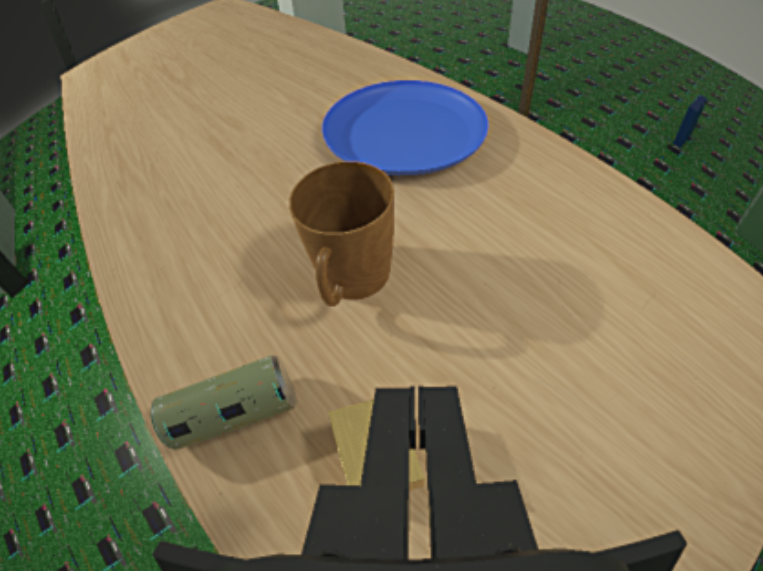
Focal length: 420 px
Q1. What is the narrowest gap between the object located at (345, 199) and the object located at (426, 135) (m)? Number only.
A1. 0.100

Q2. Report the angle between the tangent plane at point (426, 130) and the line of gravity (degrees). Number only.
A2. 90

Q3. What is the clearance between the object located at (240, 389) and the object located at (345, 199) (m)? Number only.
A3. 0.067

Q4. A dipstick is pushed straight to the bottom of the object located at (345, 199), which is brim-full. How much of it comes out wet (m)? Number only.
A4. 0.113

